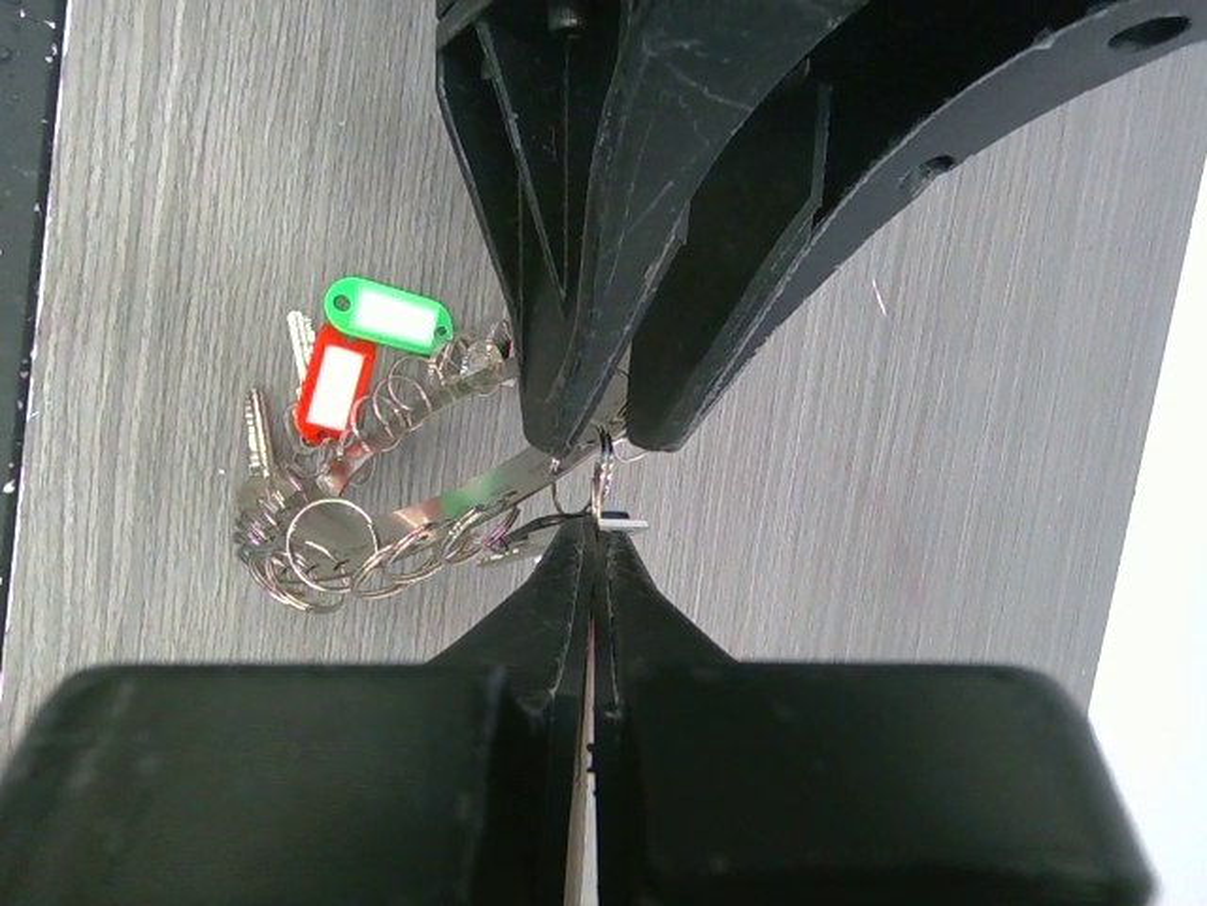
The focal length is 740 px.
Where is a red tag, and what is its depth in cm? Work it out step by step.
Position in the image: (342, 363)
Edges: (319, 443), (349, 337)
Size in the image = √((349 − 319)² + (443 − 337)²) = 110 px
True size ≈ 4.1 cm
Depth = focal length × true size ÷ size in the image = 740 × 4.1 ÷ 110 = 27.6 cm
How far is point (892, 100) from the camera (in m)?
0.10
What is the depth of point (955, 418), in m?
0.46
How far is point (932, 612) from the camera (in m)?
0.47
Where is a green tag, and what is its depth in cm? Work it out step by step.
Position in the image: (366, 310)
Edges: (325, 297), (453, 335)
Size in the image = √((453 − 325)² + (335 − 297)²) = 134 px
True size ≈ 4.9 cm
Depth = focal length × true size ÷ size in the image = 740 × 4.9 ÷ 134 = 27.1 cm
